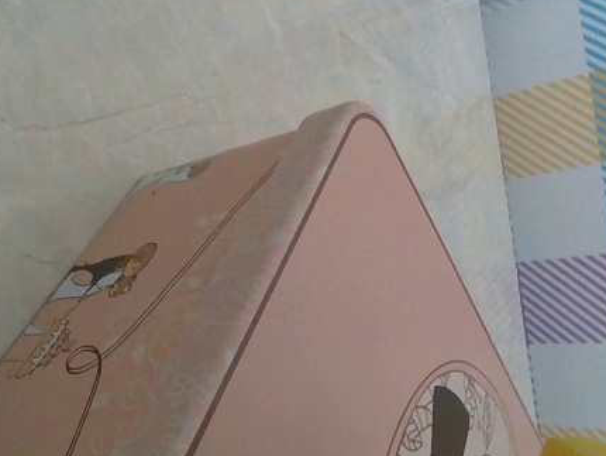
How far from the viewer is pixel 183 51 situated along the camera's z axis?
0.709ft

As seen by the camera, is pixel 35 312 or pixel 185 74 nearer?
pixel 35 312

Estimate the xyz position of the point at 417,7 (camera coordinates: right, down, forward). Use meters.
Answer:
(0.083, -0.162, 0.425)

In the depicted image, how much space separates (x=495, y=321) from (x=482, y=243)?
0.068 m

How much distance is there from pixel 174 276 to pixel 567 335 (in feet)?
1.828

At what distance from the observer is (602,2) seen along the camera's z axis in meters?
0.556

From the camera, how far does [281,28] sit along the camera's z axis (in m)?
0.274

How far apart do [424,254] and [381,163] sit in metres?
0.033

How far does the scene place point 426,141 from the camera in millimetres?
406

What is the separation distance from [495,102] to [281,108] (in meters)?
0.416

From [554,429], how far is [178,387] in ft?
1.990

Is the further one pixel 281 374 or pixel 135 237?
pixel 135 237

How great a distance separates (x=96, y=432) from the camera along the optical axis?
0.100 m

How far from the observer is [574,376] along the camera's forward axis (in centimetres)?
58.6

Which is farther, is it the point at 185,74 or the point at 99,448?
the point at 185,74

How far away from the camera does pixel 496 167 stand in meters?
0.540

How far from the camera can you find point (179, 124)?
0.208 m

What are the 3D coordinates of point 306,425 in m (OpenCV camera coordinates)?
(0.001, 0.041, 0.115)

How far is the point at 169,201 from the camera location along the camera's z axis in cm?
16.3

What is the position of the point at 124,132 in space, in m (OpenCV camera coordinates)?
(-0.061, -0.033, 0.187)

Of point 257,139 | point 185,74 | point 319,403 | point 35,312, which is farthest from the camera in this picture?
point 257,139

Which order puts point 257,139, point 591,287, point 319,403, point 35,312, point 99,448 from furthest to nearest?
point 591,287 → point 257,139 → point 35,312 → point 319,403 → point 99,448
